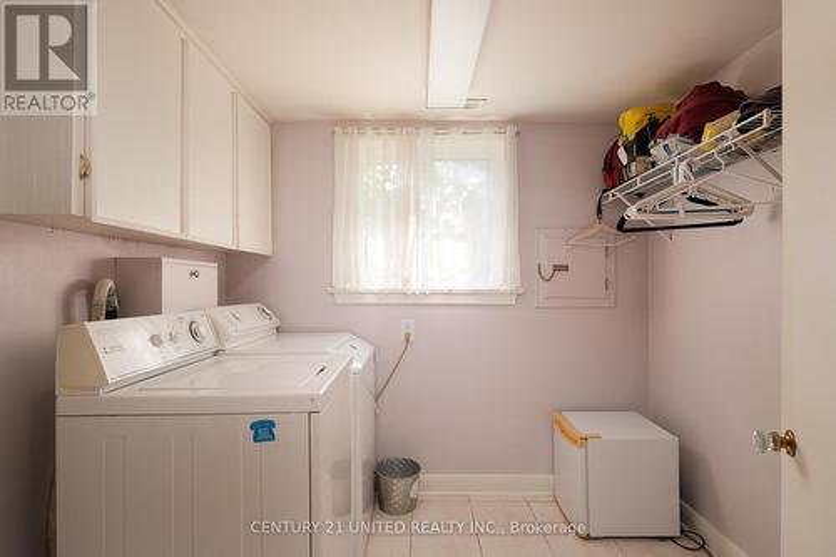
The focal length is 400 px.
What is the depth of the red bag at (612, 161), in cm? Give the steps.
Opposite edges: (615, 137), (619, 185)
True span ≈ 26.8 cm
Apparent span = √((619 − 615)² + (185 − 137)²) = 48 px
Distance = focal length × true span ÷ apparent span = 400 × 26.8 ÷ 48 = 223.3 cm
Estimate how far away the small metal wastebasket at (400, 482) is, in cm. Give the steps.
Opposite edges: (397, 456), (397, 515)
True span ≈ 32.7 cm
Apparent span = 515 − 456 = 59 px
Distance = focal length × true span ÷ apparent span = 400 × 32.7 ÷ 59 = 221.7 cm
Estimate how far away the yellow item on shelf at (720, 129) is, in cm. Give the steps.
Opposite edges: (738, 111), (702, 149)
True span ≈ 17.9 cm
Apparent span = √((738 − 702)² + (149 − 111)²) = 52 px
Distance = focal length × true span ÷ apparent span = 400 × 17.9 ÷ 52 = 137.7 cm
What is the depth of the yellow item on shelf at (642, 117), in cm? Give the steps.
Opposite edges: (621, 135), (673, 103)
True span ≈ 29.5 cm
Apparent span = √((673 − 621)² + (135 − 103)²) = 61 px
Distance = focal length × true span ÷ apparent span = 400 × 29.5 ÷ 61 = 193.4 cm
